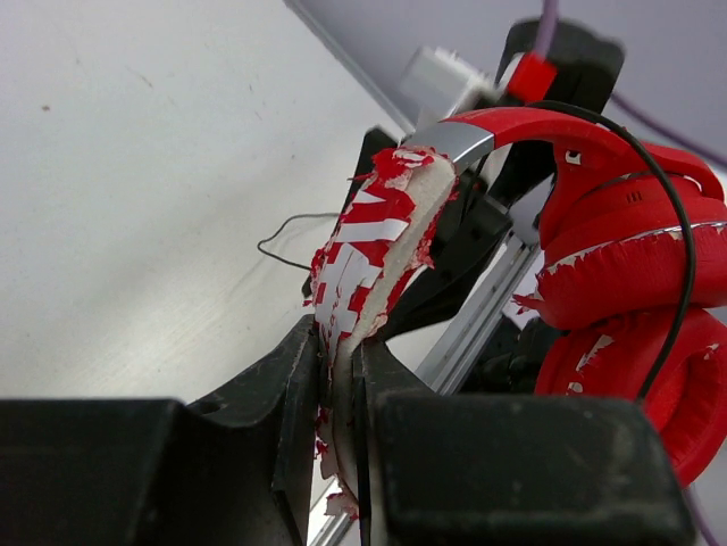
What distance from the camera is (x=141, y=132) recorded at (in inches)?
19.28

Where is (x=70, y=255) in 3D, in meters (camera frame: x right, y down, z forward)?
(-0.267, -0.021, 0.415)

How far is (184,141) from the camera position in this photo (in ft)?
1.672

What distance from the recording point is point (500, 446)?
0.106ft

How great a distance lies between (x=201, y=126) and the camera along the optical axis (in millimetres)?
527

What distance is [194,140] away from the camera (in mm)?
516

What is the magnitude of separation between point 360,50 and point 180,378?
576 millimetres

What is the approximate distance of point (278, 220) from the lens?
1.734ft

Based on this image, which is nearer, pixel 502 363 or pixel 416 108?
pixel 502 363

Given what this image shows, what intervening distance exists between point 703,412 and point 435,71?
0.639 feet

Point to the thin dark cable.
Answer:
[688, 253]

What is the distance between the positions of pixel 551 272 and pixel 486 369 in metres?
0.403

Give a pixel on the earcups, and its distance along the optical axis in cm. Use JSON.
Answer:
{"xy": [636, 284], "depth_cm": 15.7}

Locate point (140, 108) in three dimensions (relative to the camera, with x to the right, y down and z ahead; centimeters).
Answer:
(-24.2, -19.0, 49.9)

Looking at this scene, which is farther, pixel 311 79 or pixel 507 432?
pixel 311 79

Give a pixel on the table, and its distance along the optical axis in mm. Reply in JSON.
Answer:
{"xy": [284, 232], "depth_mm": 526}

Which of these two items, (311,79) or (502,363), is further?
(311,79)

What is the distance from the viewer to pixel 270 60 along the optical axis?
0.613 m

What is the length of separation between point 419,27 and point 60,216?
531 millimetres

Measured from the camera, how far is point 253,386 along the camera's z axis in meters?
0.088
